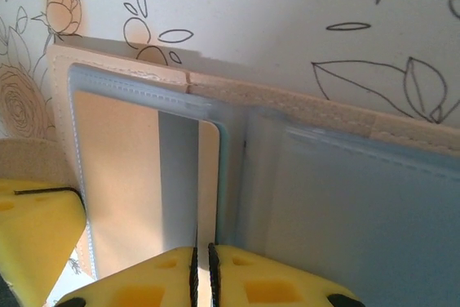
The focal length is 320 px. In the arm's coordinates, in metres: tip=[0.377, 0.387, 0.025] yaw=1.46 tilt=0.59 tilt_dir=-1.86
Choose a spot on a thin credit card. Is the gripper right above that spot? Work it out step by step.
Thin credit card: pixel (209, 180)
Spot straight below the gripper: (207, 257)
Offset right in the picture ≈ 0.001 m
Offset up in the picture ≈ 0.026 m
Picture right, in the arm's axes = (cos(yaw), sin(yaw)) = (cos(1.46), sin(1.46)) = (0.111, 0.994)
Picture up, in the arm's axes = (-sin(yaw), cos(yaw)) = (-0.994, 0.111)
Move = offset right × picture right + offset up × picture up = 0.001 × (0.111, 0.994) + 0.026 × (-0.994, 0.111) = (-0.026, 0.004) m
Goal = tip + move = (0.377, 0.387) + (-0.026, 0.004) = (0.351, 0.391) m
Distance to move = √((-0.026)² + 0.004²) = 0.026 m
Lined up (within 0.02 m)? 0.026 ≥ 0.02, so no
